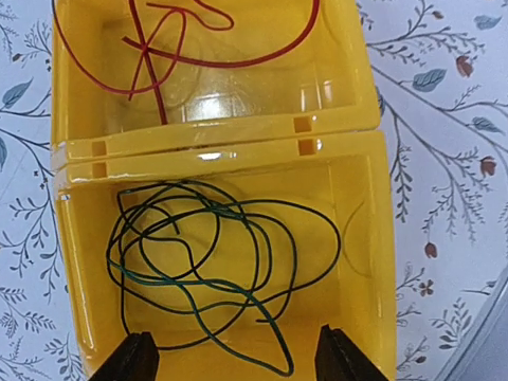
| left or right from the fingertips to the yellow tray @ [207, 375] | left |
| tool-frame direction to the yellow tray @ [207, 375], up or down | down |
